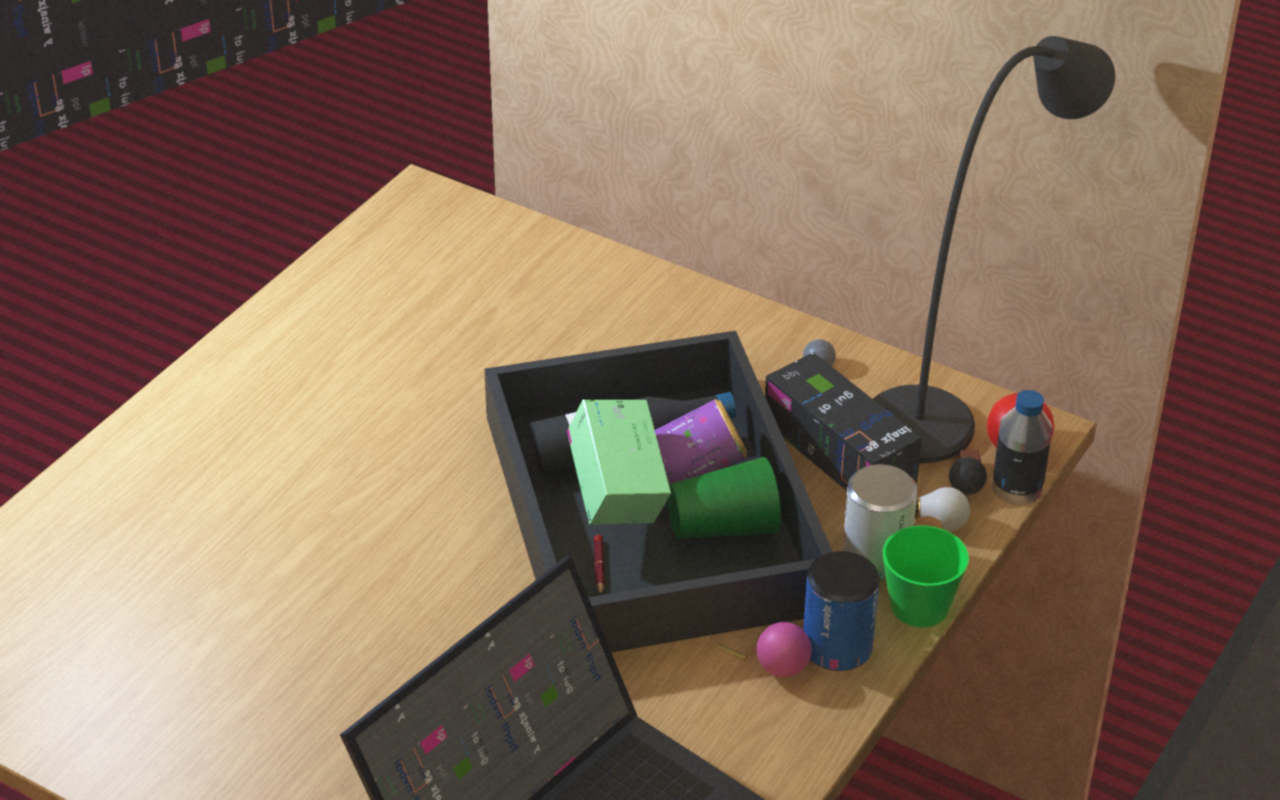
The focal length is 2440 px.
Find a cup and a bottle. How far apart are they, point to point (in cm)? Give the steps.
Cup: at (726, 502), depth ~ 264.3 cm
Bottle: at (1022, 451), depth ~ 269.4 cm
Offset across the image ~ 33.3 cm
Depth offset = 269.4 - 264.3 = 5.1 cm
Straight-line distance = sqrt(offset across the image**2 + depth offset**2) = sqrt(33.3**2 + 5.1**2) = 33.7 cm
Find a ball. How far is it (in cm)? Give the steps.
Location: (784, 649)
Edges: (784, 622), (784, 676)
Size in pixels = 676 - 622 = 54 px
Physical size ~ 5.5 cm
Distance = focal length * physical size / size in pixels = 2440 * 5.5 / 54 = 248.5 cm
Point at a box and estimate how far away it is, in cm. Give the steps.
Location: (618, 461)
Edges: (604, 400), (633, 522)
Size in pixels = sqrt((633 - 604)**2 + (522 - 400)**2) = 125 px
Physical size ~ 13.6 cm
Distance = focal length * physical size / size in pixels = 2440 * 13.6 / 125 = 265.5 cm
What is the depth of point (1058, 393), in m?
3.138
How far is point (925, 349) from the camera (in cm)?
276.3
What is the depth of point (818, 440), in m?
2.767
